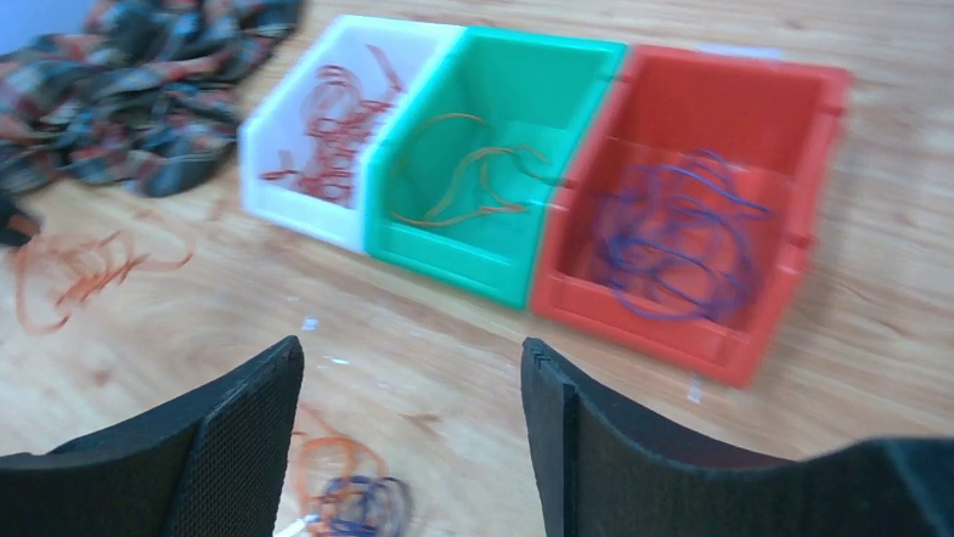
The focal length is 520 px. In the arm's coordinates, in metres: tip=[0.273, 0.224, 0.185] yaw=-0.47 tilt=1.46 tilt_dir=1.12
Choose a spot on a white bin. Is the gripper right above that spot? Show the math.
White bin: at (415, 43)
Spot straight below the gripper: (497, 487)
Gap right in the image: about -0.032 m
Gap up in the image: about 0.316 m
Image right, in the arm's axes = (cos(yaw), sin(yaw)) = (cos(-0.47), sin(-0.47)) = (0.892, -0.453)
Image up, in the arm's axes = (-sin(yaw), cos(yaw)) = (0.453, 0.892)
Move = gap right * image right + gap up * image up = -0.032 * (0.892, -0.453) + 0.316 * (0.453, 0.892) = (0.115, 0.296) m
Goal = tip + move = (0.273, 0.224) + (0.115, 0.296) = (0.388, 0.520) m
Length of the move = sqrt(0.115^2 + 0.296^2) = 0.318 m
Lined up (within 0.02 m)? 0.318 >= 0.02, so no
